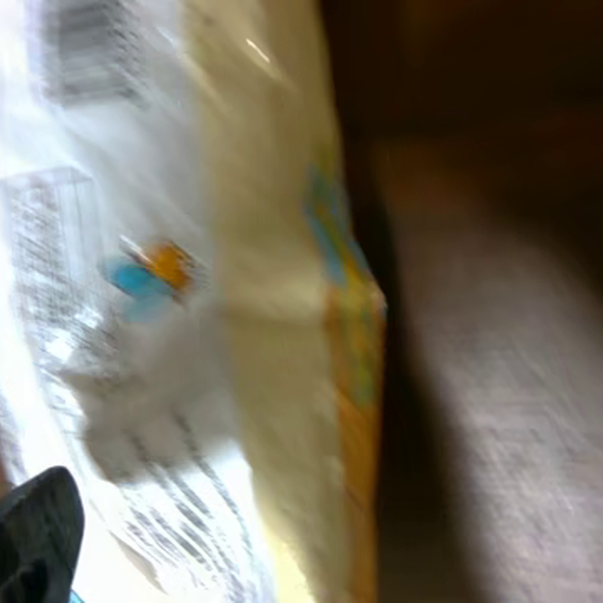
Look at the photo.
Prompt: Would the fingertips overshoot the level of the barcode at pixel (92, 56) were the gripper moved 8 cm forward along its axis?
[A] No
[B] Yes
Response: [B]

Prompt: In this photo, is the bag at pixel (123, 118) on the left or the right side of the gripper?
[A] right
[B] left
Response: [B]

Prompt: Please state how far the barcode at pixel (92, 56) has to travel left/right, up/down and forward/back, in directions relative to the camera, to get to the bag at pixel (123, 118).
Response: right by 0.6 cm, then down by 1.1 cm, then back by 0.0 cm

